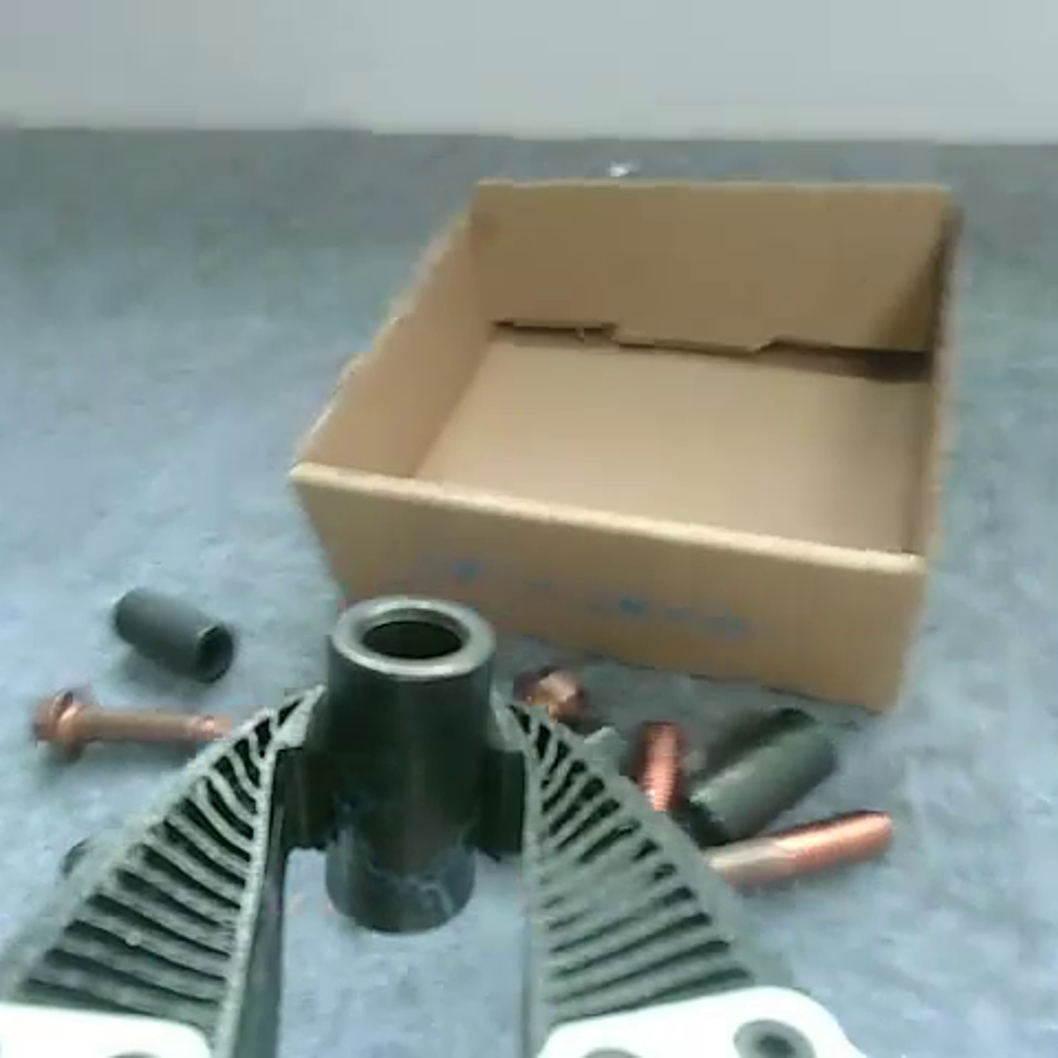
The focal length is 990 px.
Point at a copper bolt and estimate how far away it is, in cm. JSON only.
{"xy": [69, 721], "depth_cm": 26.6}
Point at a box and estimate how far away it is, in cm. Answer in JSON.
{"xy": [642, 417], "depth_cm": 32.4}
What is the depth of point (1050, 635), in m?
0.244
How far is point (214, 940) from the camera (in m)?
0.085
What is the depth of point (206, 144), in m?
0.543
